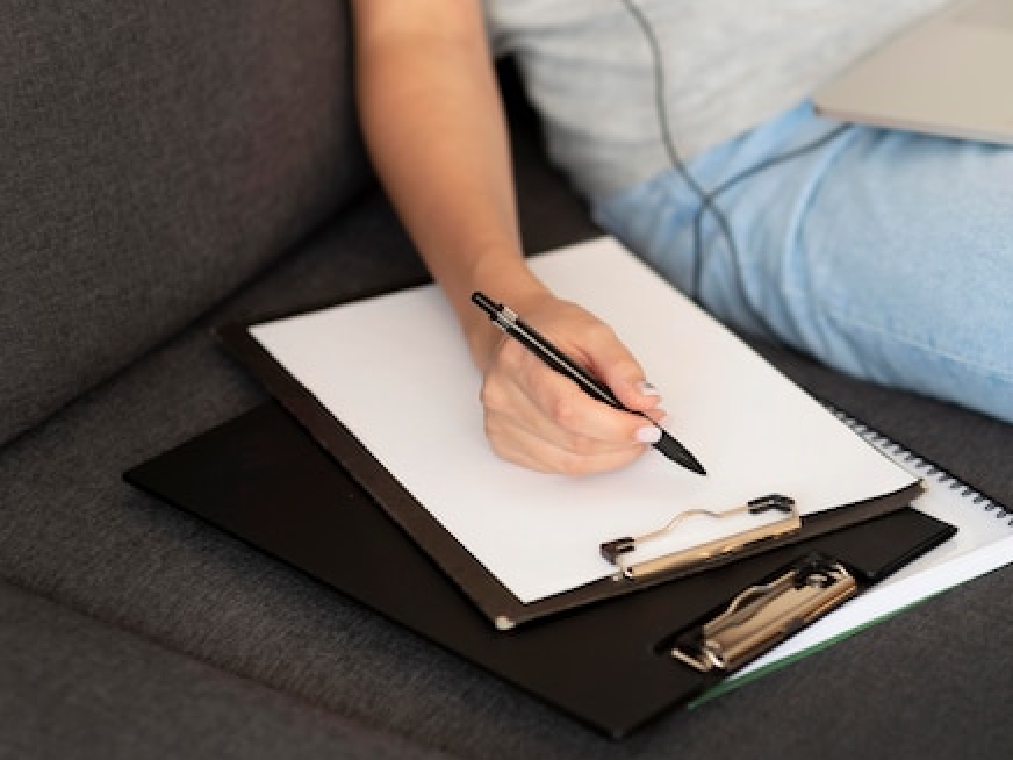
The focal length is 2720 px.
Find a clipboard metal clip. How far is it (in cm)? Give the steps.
Pixel: (709, 545)
Edges: (609, 561), (795, 512)
Size in pixels = √((795 - 609)² + (561 - 512)²) = 192 px
Real size ≈ 8.8 cm
Depth = focal length × real size / size in pixels = 2720 × 8.8 / 192 = 124.7 cm
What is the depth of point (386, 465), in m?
1.32
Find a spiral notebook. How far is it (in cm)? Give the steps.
Pixel: (925, 572)
Edges: (700, 700), (990, 498)
Size in pixels = √((990 - 700)² + (700 - 498)²) = 353 px
Real size ≈ 16.9 cm
Depth = focal length × real size / size in pixels = 2720 × 16.9 / 353 = 130.2 cm
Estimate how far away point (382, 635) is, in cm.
125.0
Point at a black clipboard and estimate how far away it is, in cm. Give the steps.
Pixel: (419, 598)
Edges: (126, 472), (928, 549)
Size in pixels = √((928 - 126)² + (549 - 472)²) = 806 px
Real size ≈ 37.3 cm
Depth = focal length × real size / size in pixels = 2720 × 37.3 / 806 = 125.9 cm
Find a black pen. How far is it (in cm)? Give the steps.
Pixel: (577, 373)
Edges: (472, 294), (705, 472)
Size in pixels = √((705 - 472)² + (472 - 294)²) = 293 px
Real size ≈ 13.7 cm
Depth = focal length × real size / size in pixels = 2720 × 13.7 / 293 = 127.2 cm
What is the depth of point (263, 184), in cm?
150.9
